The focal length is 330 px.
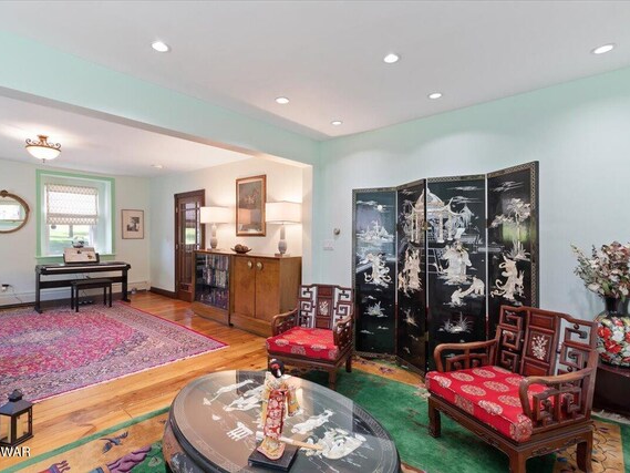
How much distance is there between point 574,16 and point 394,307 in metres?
2.80

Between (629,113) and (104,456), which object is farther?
(629,113)

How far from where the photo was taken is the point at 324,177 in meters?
4.36

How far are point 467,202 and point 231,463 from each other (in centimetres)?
285

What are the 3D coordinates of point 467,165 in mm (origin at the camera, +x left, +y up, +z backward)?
(-1505, 703, -3295)

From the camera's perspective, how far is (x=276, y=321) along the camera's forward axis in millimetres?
3228

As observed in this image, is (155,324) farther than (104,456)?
Yes

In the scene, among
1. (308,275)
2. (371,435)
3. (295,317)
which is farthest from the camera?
(308,275)

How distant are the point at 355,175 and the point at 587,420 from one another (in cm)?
298

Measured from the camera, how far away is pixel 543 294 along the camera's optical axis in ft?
9.54

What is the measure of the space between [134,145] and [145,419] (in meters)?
3.71

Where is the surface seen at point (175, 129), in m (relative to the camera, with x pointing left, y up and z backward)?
(1.24, 0.95, -2.83)

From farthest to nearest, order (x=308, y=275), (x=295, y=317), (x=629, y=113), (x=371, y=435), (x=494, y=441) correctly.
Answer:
(x=308, y=275) > (x=295, y=317) > (x=629, y=113) > (x=494, y=441) > (x=371, y=435)

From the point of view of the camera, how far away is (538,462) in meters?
2.06

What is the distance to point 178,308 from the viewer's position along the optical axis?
5.90m

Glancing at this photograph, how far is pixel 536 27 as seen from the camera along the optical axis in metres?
2.03

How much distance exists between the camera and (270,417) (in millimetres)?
1372

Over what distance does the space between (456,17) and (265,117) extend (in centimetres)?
207

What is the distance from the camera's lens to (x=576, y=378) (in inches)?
74.0

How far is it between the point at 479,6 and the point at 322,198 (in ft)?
9.11

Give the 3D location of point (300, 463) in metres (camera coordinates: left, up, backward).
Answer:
(0.06, -0.94, -1.35)

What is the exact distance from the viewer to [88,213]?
262 inches

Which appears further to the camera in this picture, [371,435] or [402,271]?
[402,271]
